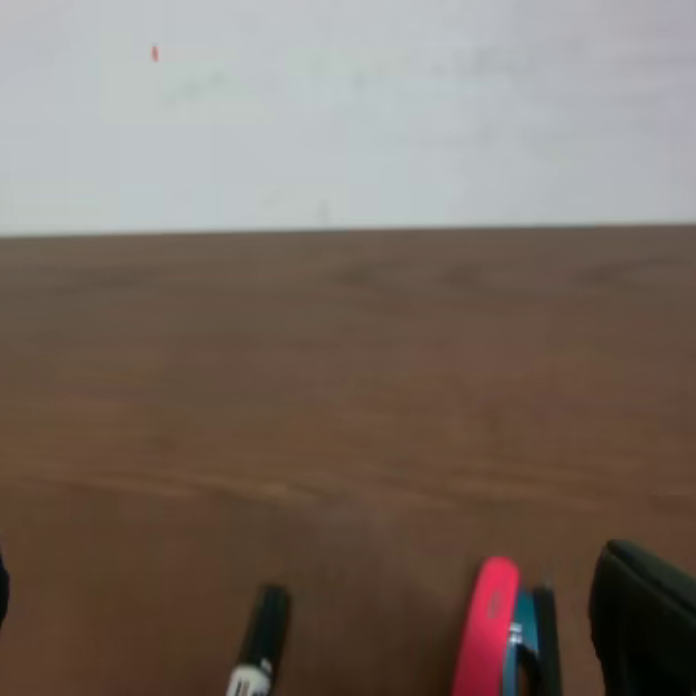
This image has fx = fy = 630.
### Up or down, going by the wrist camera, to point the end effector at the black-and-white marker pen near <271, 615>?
down

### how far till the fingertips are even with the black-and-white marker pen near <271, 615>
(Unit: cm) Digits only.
11.0

